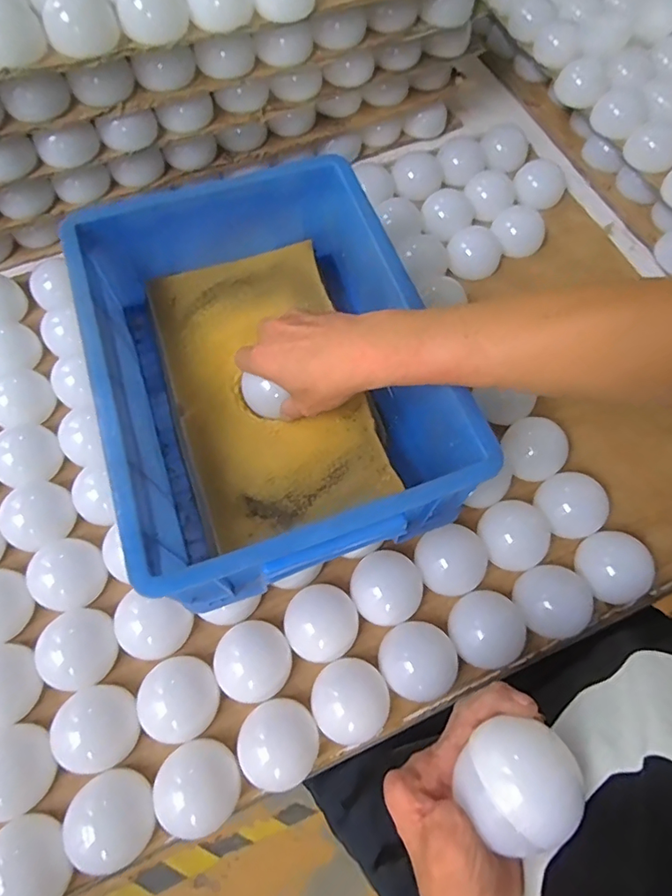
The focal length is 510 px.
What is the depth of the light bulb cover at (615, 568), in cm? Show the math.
Endpoints: (575, 568), (655, 568)
Physical size ≈ 7.5 cm
Size in pixels = 655 - 575 = 80 px
Distance = focal length * physical size / size in pixels = 510 * 7.5 / 80 = 47.8 cm
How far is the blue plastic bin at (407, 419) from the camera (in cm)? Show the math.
Endpoints: (153, 193), (252, 597)
Physical size ≈ 36.8 cm
Size in pixels = sqrt((252 - 153)^2 + (597 - 193)^2) = 416 px
Distance = focal length * physical size / size in pixels = 510 * 36.8 / 416 = 45.1 cm
